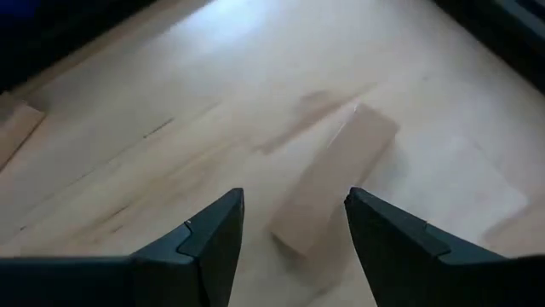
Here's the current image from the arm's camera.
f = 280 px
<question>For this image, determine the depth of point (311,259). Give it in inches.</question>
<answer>about 5.1 inches</answer>
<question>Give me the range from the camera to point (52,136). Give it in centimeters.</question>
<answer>about 17.1 centimeters</answer>
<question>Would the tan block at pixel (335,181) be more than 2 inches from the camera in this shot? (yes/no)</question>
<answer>yes</answer>
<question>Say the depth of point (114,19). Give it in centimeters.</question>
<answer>about 18.9 centimeters</answer>
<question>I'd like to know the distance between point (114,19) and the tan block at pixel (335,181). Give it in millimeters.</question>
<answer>about 184 millimeters</answer>
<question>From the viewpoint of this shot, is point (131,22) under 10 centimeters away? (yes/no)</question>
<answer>no</answer>
